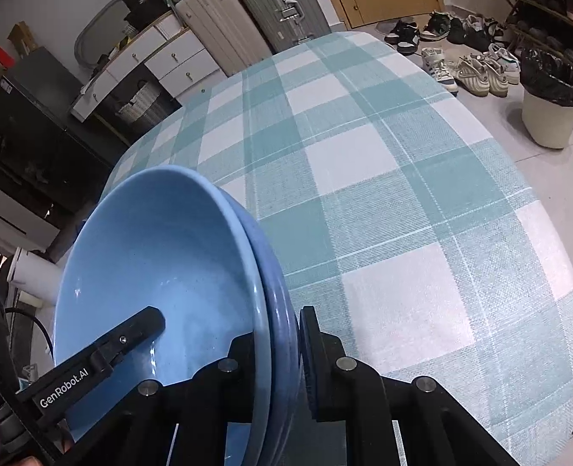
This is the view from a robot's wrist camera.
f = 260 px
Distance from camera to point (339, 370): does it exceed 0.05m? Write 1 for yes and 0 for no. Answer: 1
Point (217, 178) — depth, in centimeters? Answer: Approximately 31.4cm.
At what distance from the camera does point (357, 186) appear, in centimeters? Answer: Approximately 21.8cm.
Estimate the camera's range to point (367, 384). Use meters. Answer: Approximately 0.064m.
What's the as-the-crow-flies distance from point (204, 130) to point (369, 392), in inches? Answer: Approximately 17.4in.
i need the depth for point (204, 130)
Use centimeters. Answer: Approximately 40.7cm.
